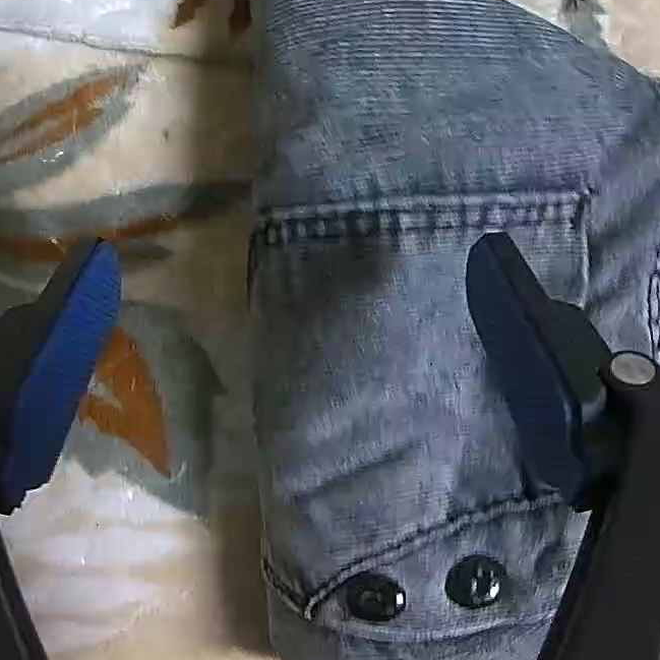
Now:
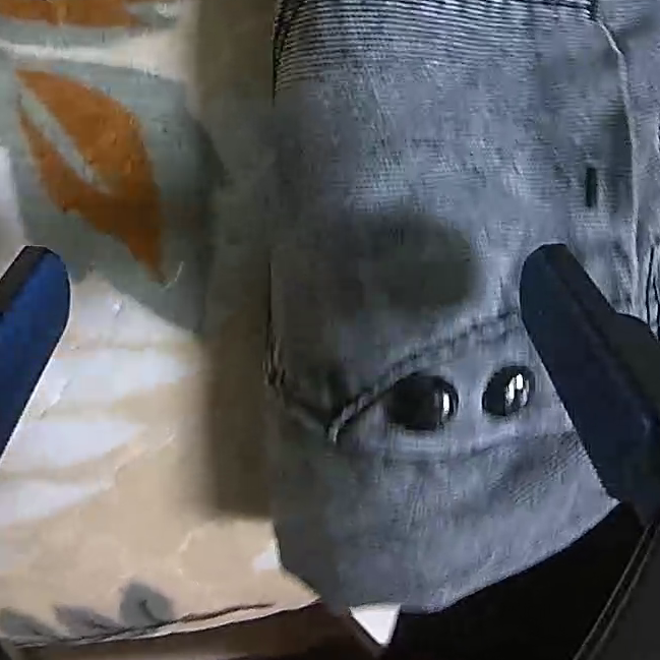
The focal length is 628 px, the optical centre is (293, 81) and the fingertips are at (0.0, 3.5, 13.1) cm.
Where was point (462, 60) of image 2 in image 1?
[418, 297]
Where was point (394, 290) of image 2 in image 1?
[337, 506]
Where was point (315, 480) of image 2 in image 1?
[299, 648]
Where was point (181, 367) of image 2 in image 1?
[189, 542]
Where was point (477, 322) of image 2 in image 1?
[423, 527]
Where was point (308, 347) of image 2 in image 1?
[279, 546]
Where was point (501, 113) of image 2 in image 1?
[452, 338]
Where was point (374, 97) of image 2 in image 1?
[317, 346]
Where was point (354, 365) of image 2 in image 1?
[311, 565]
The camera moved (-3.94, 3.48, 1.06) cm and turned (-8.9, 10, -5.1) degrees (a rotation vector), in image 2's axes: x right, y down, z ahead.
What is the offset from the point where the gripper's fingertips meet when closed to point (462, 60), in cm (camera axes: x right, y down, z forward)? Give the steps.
Match in image 1: (418, 297)
Lens distortion: large, but it mostly cancels out here
Without the rotation = (418, 297) rotated by (8.9, -10, 5.1) degrees = (290, 195)
Parallax in x = 290 - 462 = -172 px
Pixels from centre = 290 - 293 = -3 px
Depth = (focal length * move right - pixels from centre * move ahead) / parallax = (628 * (-3.94) - (-3) * 1.06) / (-172) = (-2474.32 - (-3.18)) / (-172) = -2471.14 / (-172) = 14.4 cm
Right of the camera = (x - centre x) * depth / focal length = (462 - 293) * 14.4 / 628 = 3.9 cm
Down from the camera = (y - centre y) * depth / focal length = (60 - 81) * 14.4 / 628 = -0.5 cm
Offset = (right, down, depth) - fingertips = (3.9, -0.5, 14.4) - (0.0, 3.5, 13.1) = (3.9, -4.0, 1.3) cm
Between the fingers? no
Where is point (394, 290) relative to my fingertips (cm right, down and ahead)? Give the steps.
Match in image 1: (337, 506)
Lens distortion: large, but it mostly cancels out here
Without the rotation = (337, 506) rotated by (8.9, -10, 5.1) degrees = (197, 376)
Parallax in x = 197 - 394 = -197 px
Pixels from centre = 197 - 293 = -96 px
Depth = (focal length * move right - pixels from centre * move ahead) / parallax = (628 * (-3.94) - (-96) * 1.06) / (-197) = (-2474.32 - (-101.76)) / (-197) = -2372.56 / (-197) = 12.0 cm
Right of the camera ~ 2.0 cm
Down from the camera ~ 4.2 cm
Offset = (right, down, depth) - fingertips = (2.0, 4.2, 12.0) - (0.0, 3.5, 13.1) = (2.0, 0.7, -1.1) cm
Between the fingers? maybe
